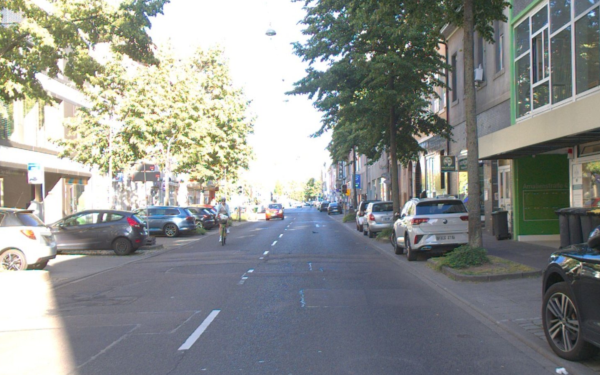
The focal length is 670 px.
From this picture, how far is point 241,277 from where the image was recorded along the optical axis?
540 inches

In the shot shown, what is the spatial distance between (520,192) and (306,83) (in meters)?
9.14

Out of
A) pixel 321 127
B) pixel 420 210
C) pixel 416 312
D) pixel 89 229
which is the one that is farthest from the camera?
pixel 321 127

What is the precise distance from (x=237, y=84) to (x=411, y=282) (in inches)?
1377

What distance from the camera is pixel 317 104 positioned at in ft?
79.3

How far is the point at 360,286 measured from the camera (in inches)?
465

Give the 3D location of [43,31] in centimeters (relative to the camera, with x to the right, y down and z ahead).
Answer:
(-496, -288, 1328)

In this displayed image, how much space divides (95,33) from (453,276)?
993cm

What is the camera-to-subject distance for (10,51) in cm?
1533

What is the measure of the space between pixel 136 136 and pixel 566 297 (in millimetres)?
21080

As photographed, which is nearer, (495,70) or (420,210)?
(420,210)

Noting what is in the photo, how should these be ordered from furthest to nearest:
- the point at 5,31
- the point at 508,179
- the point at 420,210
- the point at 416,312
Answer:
the point at 508,179
the point at 420,210
the point at 5,31
the point at 416,312

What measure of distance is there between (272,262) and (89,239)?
812cm

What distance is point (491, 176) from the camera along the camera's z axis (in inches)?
957

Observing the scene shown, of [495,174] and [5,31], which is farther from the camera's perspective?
[495,174]

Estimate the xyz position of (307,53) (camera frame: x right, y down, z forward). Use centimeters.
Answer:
(31, -515, 2714)

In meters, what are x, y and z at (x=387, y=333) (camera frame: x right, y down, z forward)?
(1.01, 1.61, 7.71)

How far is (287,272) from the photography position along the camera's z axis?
14.6m

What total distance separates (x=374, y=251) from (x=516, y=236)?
4.88 meters

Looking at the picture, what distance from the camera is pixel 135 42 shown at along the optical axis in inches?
620

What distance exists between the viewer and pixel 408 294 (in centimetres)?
1083

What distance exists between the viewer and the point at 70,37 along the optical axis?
1522 cm
